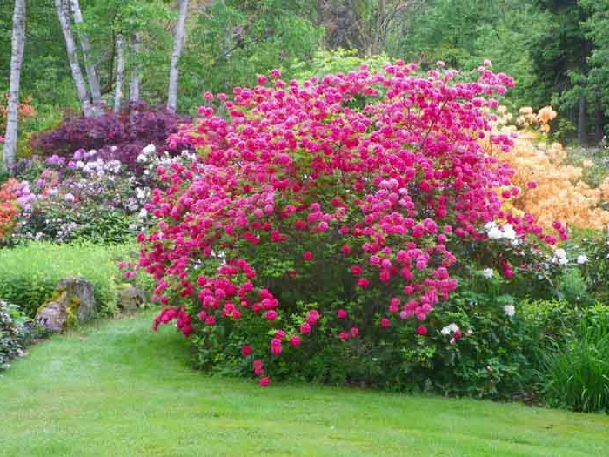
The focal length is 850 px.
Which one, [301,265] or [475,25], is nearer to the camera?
[301,265]

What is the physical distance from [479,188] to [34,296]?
16.5ft

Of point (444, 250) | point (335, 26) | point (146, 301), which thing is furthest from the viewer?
point (335, 26)

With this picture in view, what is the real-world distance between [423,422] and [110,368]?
3.15 meters

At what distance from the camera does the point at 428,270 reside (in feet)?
22.2

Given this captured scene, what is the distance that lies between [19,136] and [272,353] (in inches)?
664

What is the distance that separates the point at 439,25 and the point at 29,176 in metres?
23.6

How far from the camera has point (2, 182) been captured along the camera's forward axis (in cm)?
1805

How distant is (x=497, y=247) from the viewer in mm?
7437

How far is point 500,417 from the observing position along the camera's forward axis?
20.2ft

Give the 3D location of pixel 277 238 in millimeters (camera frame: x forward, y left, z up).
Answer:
(6742, 211, -76)

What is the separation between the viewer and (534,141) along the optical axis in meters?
18.2

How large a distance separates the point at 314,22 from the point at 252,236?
73.7 ft

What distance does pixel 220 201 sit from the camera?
684cm

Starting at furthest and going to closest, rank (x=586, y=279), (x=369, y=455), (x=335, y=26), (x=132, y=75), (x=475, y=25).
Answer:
(x=475, y=25) → (x=335, y=26) → (x=132, y=75) → (x=586, y=279) → (x=369, y=455)

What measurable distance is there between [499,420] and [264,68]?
15.6 metres

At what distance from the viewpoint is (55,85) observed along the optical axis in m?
21.7

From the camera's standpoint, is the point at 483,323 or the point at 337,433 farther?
the point at 483,323

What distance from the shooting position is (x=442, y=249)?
6619mm

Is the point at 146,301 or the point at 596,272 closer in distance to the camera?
the point at 596,272

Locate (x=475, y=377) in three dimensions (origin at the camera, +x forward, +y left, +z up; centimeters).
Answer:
(692, -140, -121)

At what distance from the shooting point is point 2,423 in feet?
18.1

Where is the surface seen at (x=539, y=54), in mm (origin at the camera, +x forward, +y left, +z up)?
(25077, -6958, 5145)
